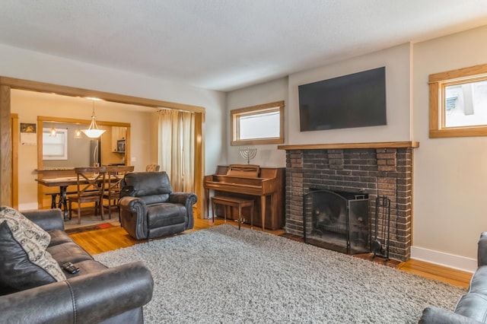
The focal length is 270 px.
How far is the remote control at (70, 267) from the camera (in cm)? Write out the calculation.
Opposite edges: (63, 264), (77, 272)
Actual size across the view ≈ 10.5 cm
Apparent size = sqrt((77 - 63)^2 + (272 - 264)^2) = 16 px
Depth = focal length * actual size / apparent size = 270 * 10.5 / 16 = 177.2 cm
